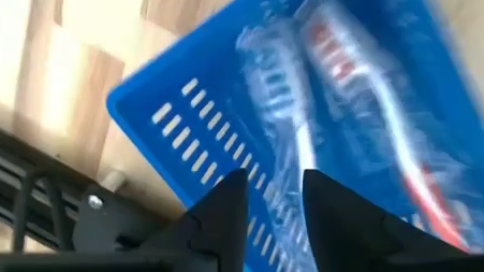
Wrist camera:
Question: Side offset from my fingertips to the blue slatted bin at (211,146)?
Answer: Left 26 mm

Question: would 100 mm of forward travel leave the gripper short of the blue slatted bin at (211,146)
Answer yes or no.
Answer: No

